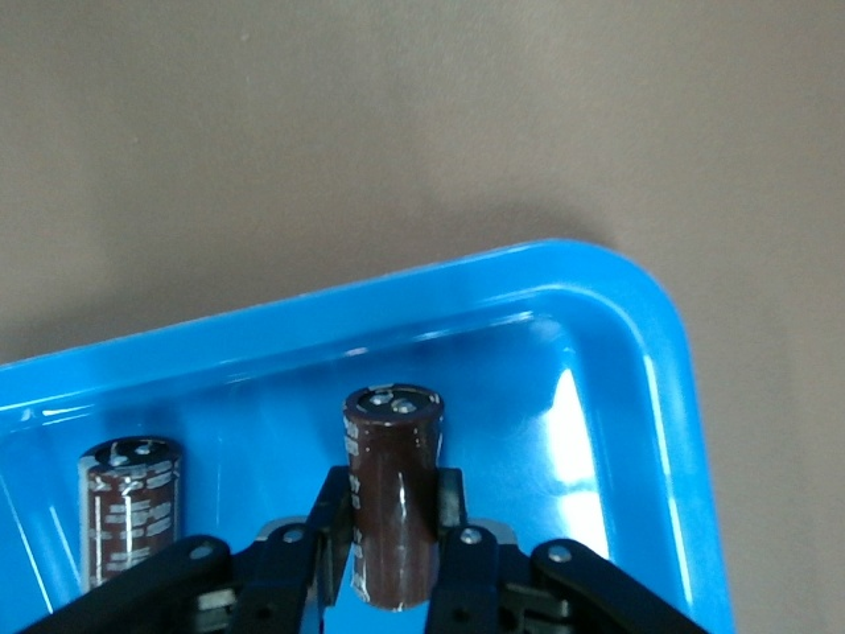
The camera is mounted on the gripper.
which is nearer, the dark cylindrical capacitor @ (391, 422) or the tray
dark cylindrical capacitor
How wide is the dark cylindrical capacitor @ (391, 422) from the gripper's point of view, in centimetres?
2.4
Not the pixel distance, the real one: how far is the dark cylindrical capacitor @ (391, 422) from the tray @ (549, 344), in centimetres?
5.9
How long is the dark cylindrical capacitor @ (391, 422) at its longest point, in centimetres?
6.5
